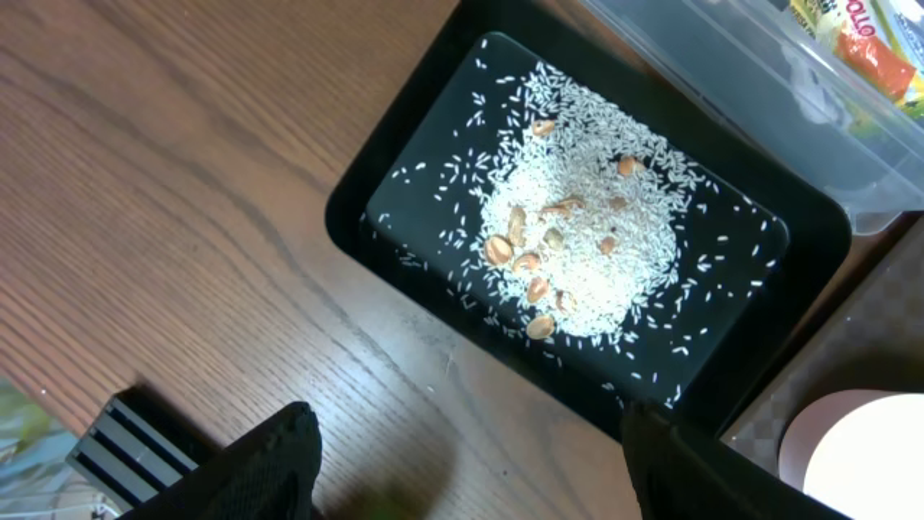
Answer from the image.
Can you tell how far the black tray at [737, 358] is from the camera?
A: 29.6 centimeters
B: 47.6 centimeters
A: 29.6 centimeters
Does the black tray at [737, 358] appear on the left or right relative to the tool tip?
A: left
B: right
B: right
